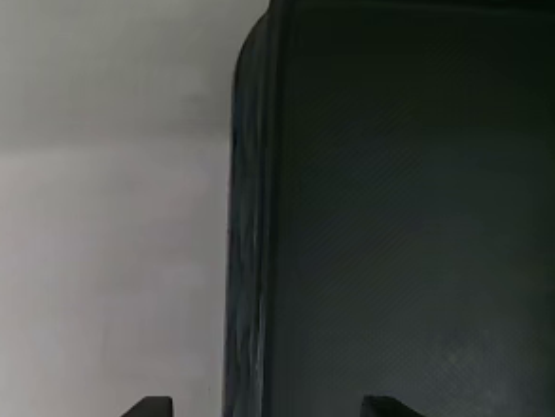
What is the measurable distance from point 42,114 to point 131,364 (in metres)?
0.067

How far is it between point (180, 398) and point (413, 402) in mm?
65

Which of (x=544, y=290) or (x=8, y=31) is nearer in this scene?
(x=8, y=31)

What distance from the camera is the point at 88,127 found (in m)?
0.182

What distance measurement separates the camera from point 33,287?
181 mm

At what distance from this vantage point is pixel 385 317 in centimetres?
20.3

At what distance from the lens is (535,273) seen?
213 millimetres

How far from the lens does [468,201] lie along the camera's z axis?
0.679 feet

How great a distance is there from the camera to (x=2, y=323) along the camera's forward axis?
7.05 inches

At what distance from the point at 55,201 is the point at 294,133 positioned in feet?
0.205

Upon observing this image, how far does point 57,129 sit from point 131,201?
0.082ft

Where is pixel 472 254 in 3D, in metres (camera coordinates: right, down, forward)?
(0.052, 0.013, 0.208)

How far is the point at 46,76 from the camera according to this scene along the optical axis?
0.588ft

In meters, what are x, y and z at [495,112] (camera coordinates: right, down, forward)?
(0.057, -0.024, 0.207)

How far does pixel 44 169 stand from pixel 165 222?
0.033m

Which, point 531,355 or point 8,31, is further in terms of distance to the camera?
point 531,355

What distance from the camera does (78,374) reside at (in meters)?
0.185

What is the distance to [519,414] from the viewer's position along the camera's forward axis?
8.45 inches

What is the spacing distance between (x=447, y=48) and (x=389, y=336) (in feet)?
0.251

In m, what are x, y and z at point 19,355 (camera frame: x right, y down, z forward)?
(-0.066, 0.037, 0.181)
